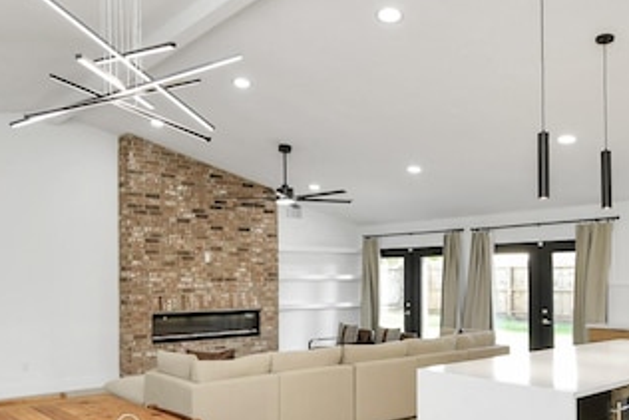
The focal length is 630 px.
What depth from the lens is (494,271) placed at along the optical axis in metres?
9.30

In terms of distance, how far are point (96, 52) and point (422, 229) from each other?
6.28 m

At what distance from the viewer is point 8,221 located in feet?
23.5

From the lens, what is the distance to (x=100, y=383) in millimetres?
7655

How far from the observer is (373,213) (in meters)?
10.3

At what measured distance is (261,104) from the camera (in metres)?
6.63

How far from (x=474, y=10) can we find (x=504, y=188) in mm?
3982

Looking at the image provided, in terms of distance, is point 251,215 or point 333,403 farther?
point 251,215

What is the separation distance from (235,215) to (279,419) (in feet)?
15.1

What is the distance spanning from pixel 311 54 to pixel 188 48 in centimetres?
109

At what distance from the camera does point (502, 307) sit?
9226 mm

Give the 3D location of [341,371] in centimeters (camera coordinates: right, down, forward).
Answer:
(23, 146, 553)

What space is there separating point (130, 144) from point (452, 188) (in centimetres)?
424

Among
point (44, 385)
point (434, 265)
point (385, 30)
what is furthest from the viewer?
point (434, 265)

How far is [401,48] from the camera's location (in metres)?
5.03

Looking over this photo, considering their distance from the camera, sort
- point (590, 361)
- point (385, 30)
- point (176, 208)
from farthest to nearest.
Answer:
point (176, 208)
point (385, 30)
point (590, 361)

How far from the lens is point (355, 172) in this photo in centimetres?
823

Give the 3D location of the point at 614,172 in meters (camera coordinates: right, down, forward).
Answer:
(3.08, -0.36, 6.87)

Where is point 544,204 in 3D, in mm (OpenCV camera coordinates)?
(2945, -38, 8454)

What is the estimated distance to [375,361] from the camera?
19.1 ft

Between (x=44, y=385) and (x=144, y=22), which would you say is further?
(x=44, y=385)

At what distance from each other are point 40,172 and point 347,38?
444 cm

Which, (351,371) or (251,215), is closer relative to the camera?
(351,371)
